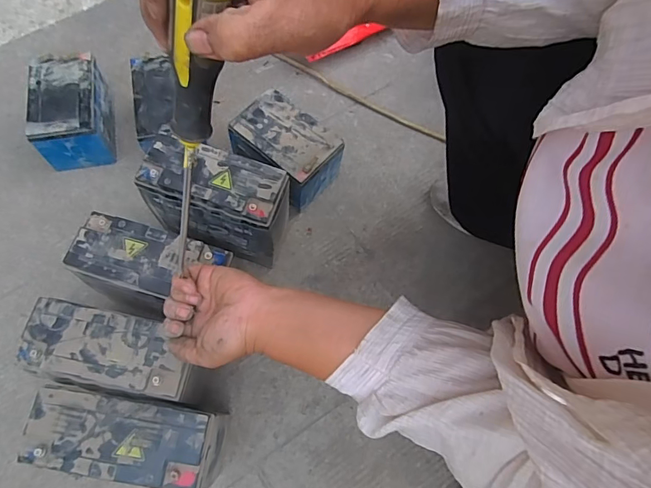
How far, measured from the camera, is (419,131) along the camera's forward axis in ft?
2.59

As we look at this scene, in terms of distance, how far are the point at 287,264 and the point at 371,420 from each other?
1.252 ft

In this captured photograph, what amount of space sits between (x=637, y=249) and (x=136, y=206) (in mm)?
677

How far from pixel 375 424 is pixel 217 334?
0.15 m

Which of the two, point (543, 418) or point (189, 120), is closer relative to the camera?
point (543, 418)

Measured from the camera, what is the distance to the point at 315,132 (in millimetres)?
656

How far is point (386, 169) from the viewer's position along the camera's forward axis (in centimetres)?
75.8

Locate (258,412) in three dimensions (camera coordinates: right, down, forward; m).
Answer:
(-0.093, 0.233, 0.592)

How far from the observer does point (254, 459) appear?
22.38 inches

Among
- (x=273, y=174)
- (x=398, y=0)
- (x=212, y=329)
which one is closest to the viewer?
(x=398, y=0)

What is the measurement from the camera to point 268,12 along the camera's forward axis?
0.698 feet

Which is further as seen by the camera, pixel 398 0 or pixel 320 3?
pixel 398 0

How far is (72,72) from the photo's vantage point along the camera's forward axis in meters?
0.67

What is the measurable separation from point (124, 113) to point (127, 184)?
15.4 centimetres

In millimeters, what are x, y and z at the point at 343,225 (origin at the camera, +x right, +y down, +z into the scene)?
(27, -29, 710)

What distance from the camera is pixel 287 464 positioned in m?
0.57

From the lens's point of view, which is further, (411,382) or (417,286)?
(417,286)

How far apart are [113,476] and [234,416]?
203mm

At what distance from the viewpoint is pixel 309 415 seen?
59.8cm

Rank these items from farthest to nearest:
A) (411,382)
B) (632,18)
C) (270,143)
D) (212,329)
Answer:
(270,143) → (212,329) → (411,382) → (632,18)

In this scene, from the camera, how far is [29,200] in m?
0.69

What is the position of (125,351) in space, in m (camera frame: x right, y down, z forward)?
(-0.212, 0.114, 0.446)

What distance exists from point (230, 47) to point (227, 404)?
19.66 inches
